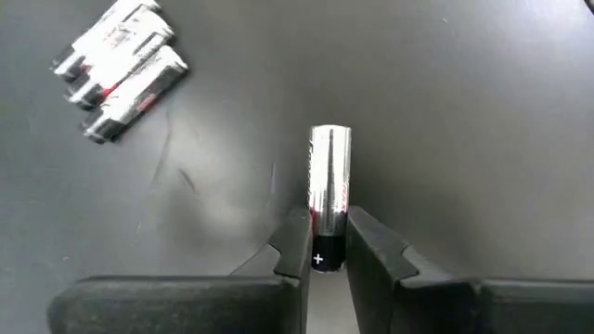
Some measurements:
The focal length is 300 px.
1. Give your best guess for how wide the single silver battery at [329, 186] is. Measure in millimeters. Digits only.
14
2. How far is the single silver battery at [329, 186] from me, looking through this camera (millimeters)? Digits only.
99
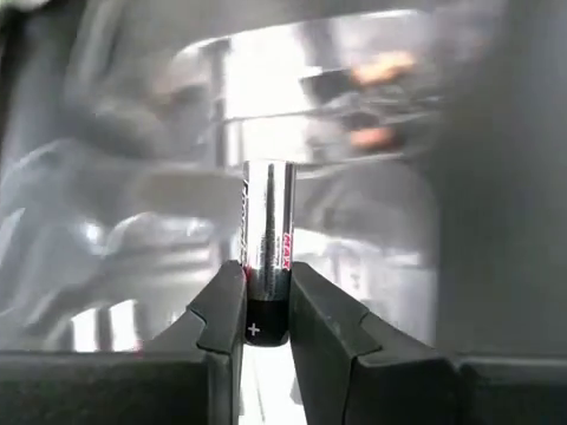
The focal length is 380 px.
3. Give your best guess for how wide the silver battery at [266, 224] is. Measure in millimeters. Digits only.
14
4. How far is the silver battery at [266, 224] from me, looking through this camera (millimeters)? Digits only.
103
